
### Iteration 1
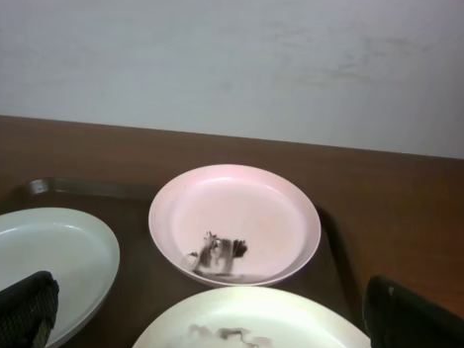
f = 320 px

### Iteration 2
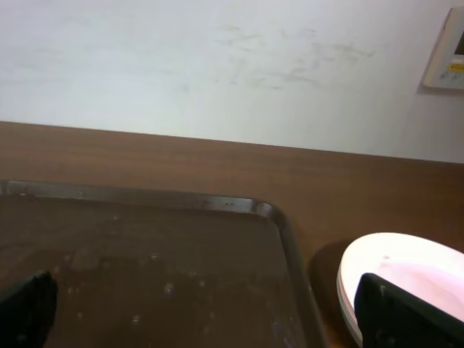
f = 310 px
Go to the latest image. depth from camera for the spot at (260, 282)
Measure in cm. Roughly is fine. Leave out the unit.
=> 32
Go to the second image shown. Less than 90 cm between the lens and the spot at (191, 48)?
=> Yes
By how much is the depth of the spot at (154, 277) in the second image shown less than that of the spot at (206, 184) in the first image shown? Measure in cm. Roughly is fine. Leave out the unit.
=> 11
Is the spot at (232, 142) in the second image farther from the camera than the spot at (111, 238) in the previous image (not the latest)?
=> Yes
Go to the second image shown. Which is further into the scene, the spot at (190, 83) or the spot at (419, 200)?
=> spot at (190, 83)
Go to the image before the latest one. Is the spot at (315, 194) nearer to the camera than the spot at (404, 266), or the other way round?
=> spot at (404, 266)
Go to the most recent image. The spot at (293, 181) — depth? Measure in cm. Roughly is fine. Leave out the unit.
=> 51
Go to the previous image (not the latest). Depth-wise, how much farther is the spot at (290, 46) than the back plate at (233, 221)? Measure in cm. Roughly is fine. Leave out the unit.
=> 17
